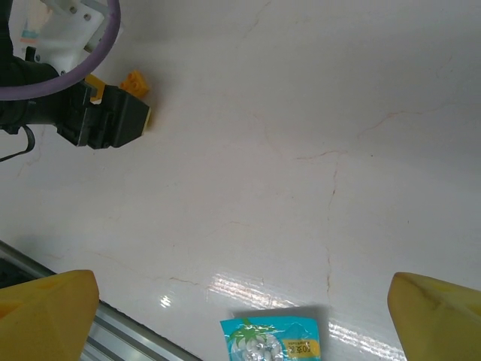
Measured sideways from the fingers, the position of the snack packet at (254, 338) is 0.4 inches right.
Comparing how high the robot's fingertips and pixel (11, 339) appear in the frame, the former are higher.
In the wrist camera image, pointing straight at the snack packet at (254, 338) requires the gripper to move down.
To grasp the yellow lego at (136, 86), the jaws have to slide left.
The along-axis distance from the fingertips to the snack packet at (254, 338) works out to 3.9 inches.
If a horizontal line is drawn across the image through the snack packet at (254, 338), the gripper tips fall above it.
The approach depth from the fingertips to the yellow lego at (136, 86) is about 11.9 inches.
